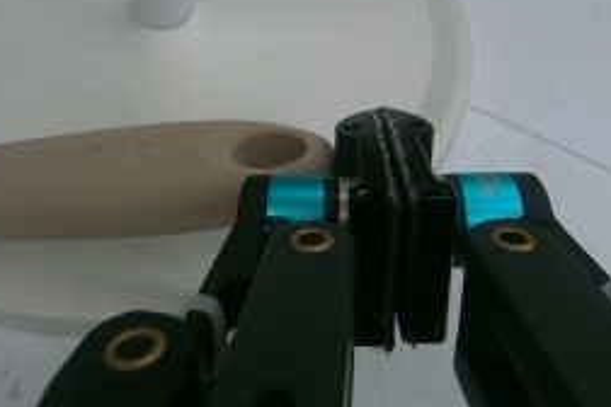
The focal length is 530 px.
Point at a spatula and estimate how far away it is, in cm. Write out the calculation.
Position in the image: (56, 178)
Endpoints: (67, 137), (75, 239)
Size in the image = sqrt((75 - 67)^2 + (239 - 137)^2) = 102 px
True size ≈ 2.4 cm
Distance from the camera = focal length * true size / size in the image = 530 * 2.4 / 102 = 12.5 cm
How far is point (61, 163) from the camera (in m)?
0.120
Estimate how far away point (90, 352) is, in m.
0.053
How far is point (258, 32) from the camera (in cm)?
17.4
